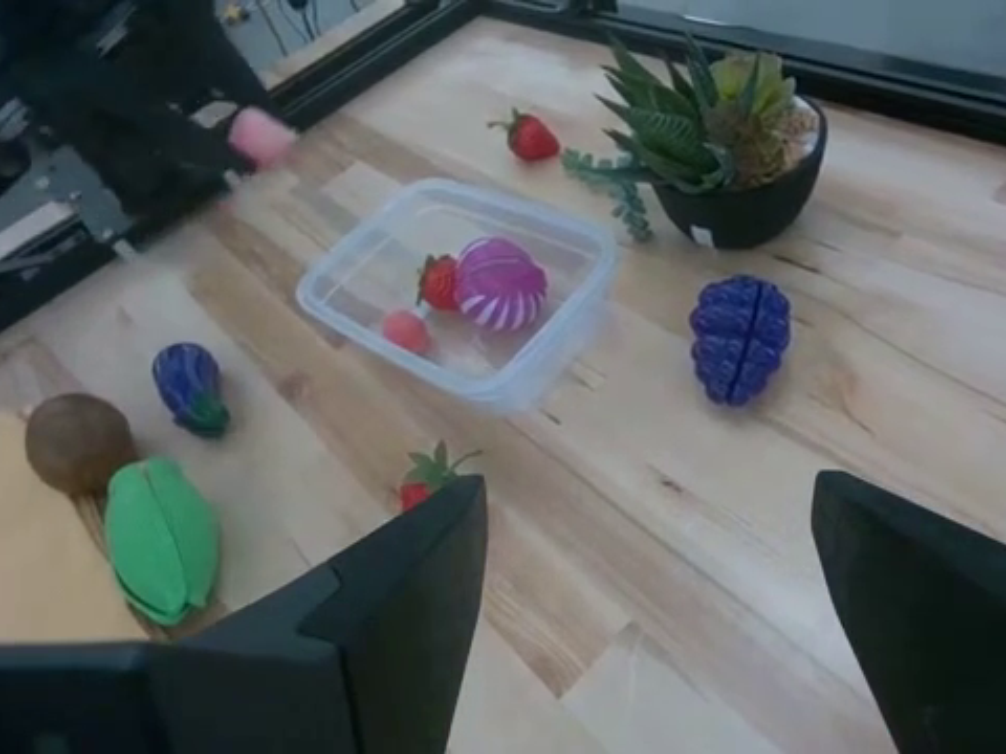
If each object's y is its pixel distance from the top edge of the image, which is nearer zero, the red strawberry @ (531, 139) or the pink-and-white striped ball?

The red strawberry

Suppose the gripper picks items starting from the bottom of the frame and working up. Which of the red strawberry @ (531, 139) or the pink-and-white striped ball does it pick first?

The pink-and-white striped ball

